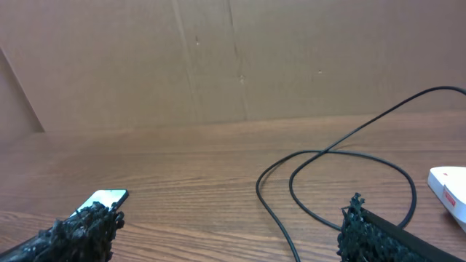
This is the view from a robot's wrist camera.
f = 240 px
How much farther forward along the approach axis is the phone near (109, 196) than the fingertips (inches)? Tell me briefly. Looks like 10.6 inches.
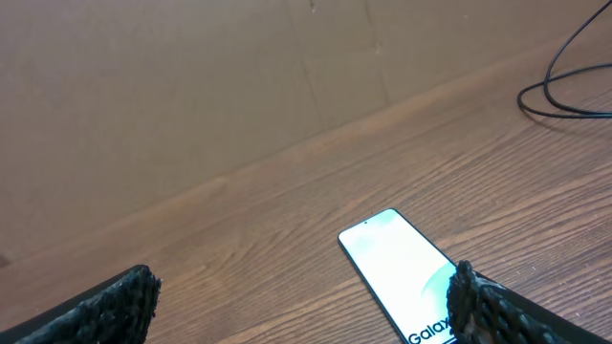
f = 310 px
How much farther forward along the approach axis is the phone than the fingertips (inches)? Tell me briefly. Looks like 5.9 inches.
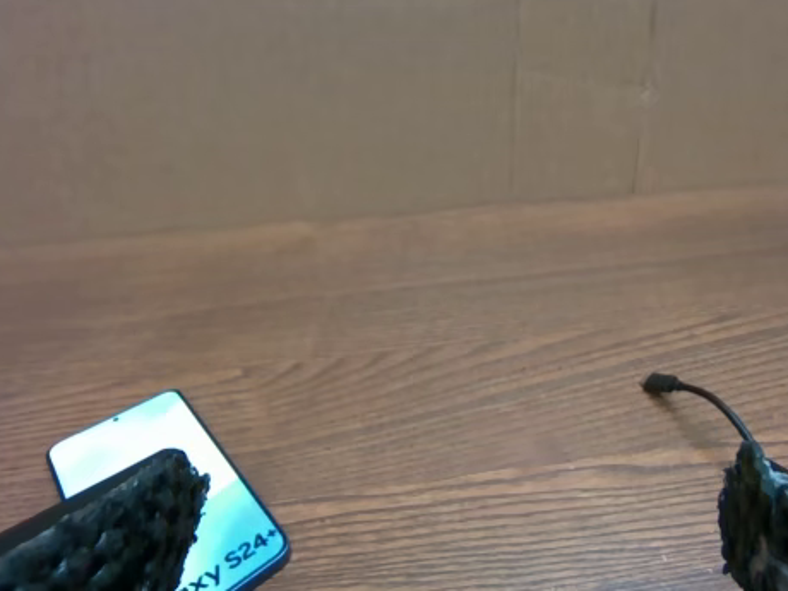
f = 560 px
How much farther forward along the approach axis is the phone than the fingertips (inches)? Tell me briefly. Looks like 4.0 inches.
